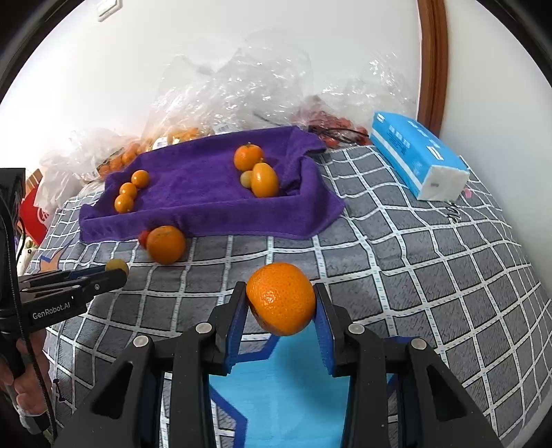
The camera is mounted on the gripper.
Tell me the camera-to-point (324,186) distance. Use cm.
approximately 23 cm
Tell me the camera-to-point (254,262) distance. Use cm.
approximately 19 cm
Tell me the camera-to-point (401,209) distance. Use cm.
approximately 21 cm
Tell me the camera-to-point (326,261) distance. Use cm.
approximately 17 cm
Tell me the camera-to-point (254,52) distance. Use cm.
approximately 26 cm
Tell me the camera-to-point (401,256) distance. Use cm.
approximately 17 cm
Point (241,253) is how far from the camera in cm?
approximately 20 cm
